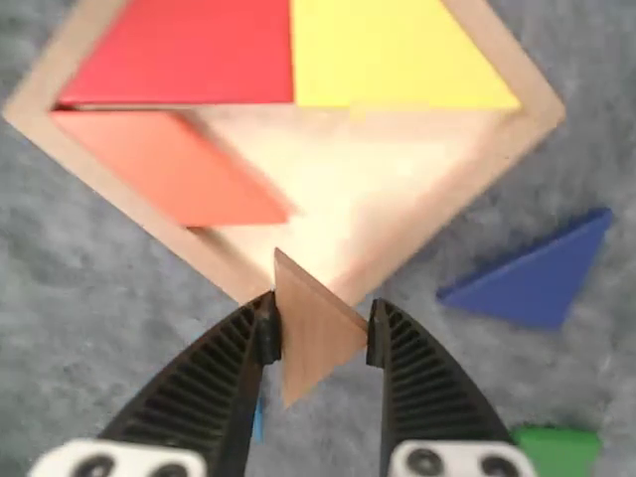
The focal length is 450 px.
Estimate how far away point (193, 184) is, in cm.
14.9
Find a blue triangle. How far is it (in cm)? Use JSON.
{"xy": [538, 283], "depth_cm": 16.8}
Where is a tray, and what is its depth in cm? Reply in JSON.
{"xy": [538, 114], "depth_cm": 14.7}
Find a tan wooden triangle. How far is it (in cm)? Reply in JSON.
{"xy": [312, 343], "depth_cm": 12.5}
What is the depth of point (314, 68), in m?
0.138
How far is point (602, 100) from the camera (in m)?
0.154
